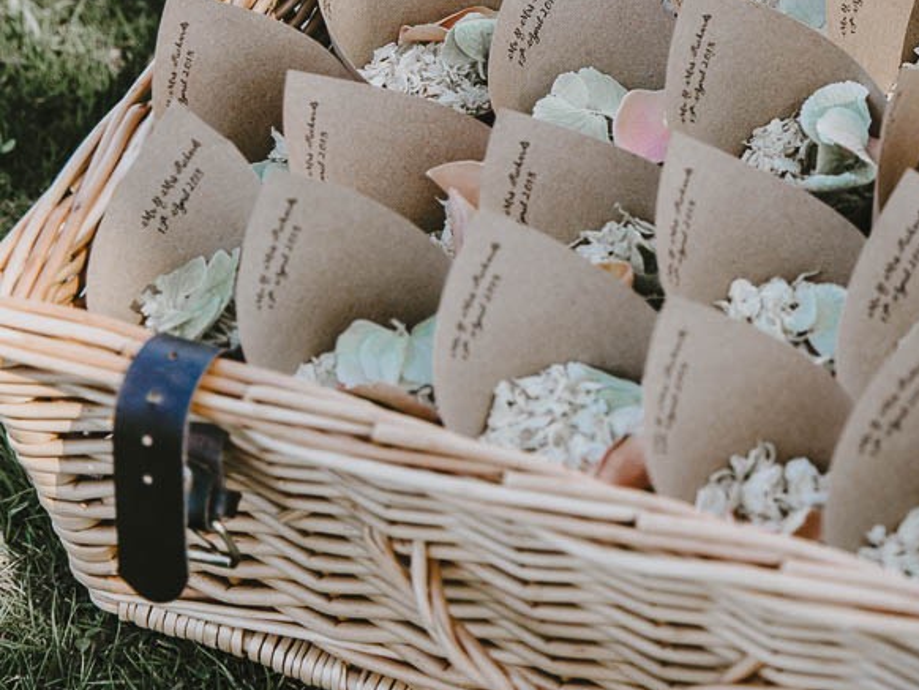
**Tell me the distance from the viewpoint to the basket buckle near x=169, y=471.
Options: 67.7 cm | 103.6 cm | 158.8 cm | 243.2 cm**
103.6 cm

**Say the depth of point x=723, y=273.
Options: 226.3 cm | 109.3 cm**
109.3 cm

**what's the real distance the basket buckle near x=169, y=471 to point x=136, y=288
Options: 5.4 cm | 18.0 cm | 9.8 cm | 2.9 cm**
9.8 cm

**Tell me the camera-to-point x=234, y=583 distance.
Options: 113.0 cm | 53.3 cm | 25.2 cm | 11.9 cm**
113.0 cm

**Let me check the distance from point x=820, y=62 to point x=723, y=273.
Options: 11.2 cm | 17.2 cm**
11.2 cm

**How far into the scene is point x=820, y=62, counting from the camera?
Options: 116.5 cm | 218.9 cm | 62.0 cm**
116.5 cm

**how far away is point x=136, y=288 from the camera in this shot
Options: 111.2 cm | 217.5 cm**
111.2 cm

